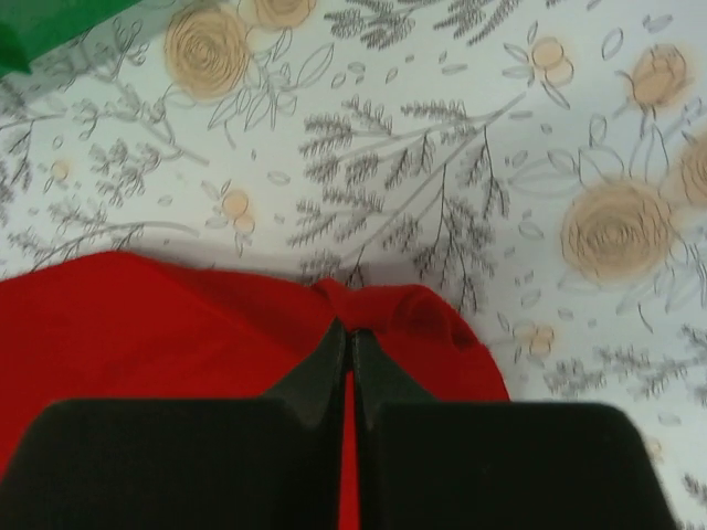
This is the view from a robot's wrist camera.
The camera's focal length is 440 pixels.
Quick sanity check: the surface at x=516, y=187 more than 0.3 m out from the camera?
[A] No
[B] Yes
[A]
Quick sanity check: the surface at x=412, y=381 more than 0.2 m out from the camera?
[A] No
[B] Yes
[A]
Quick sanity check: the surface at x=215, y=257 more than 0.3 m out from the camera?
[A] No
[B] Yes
[A]
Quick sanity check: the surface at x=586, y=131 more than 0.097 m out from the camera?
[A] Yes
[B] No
[A]
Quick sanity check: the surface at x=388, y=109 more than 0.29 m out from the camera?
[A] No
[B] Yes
[A]
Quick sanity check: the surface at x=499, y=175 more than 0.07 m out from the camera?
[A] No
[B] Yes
[B]
